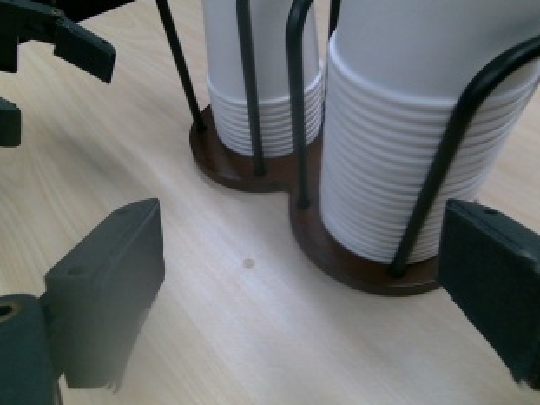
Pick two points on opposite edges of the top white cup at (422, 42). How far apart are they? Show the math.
True size ~ 5.5 cm
Edges: (337, 42), (520, 42)
Size in the image = 520 - 337 = 183 px
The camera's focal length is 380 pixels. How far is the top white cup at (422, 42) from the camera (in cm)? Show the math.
Depth = focal length * true size / size in the image = 380 * 5.5 / 183 = 11.4 cm
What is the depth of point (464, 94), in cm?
10.9
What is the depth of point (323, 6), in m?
0.428
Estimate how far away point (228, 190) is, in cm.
25.0
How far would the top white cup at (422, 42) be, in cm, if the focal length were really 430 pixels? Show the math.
Depth = focal length * true size / size in the image = 430 * 5.5 / 183 = 12.9 cm
